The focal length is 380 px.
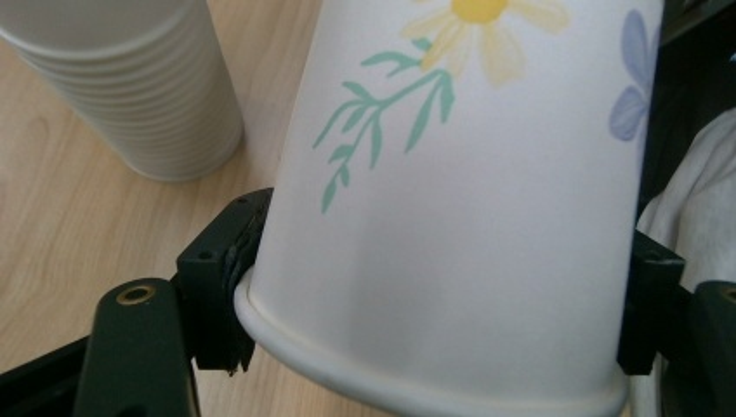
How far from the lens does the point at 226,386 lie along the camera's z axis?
17.4 cm

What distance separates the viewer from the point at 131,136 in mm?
168

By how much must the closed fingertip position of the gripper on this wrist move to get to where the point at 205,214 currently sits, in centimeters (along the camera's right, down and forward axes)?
(-9.8, -0.3, 9.2)

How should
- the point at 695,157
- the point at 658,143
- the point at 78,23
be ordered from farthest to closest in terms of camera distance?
the point at 658,143 → the point at 695,157 → the point at 78,23

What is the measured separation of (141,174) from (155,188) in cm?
1.1

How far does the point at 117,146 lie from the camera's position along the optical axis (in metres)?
0.181

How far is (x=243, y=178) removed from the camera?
0.706 feet

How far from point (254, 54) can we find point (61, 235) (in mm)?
154

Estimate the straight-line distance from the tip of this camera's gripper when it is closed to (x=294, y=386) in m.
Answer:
0.111

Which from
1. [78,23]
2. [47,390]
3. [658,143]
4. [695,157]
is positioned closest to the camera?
[47,390]

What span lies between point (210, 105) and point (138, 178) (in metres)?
0.069

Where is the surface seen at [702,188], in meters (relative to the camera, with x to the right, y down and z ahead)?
(0.185, -0.011, 0.206)

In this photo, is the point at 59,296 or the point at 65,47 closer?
the point at 65,47

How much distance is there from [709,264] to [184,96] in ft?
0.852

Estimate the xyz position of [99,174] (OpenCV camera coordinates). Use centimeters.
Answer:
(-14.8, -1.8, 20.8)

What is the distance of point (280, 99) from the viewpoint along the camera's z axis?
9.38 inches

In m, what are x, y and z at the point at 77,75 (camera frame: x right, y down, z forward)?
(-0.102, -0.047, 0.132)

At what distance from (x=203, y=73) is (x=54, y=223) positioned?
11.8cm

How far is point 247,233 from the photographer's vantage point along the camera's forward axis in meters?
0.079

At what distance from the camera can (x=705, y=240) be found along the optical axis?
0.189 meters

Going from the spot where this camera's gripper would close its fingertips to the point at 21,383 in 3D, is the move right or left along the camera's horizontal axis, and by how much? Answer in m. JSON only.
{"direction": "left", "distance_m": 0.065}

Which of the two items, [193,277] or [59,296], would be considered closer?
[193,277]

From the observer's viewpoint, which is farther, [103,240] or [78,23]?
[103,240]

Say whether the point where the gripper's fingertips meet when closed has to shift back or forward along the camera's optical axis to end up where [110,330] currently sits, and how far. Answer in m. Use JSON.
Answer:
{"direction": "back", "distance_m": 0.055}

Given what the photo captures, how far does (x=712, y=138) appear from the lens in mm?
225

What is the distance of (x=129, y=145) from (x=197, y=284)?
0.141m

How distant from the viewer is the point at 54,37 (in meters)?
0.119
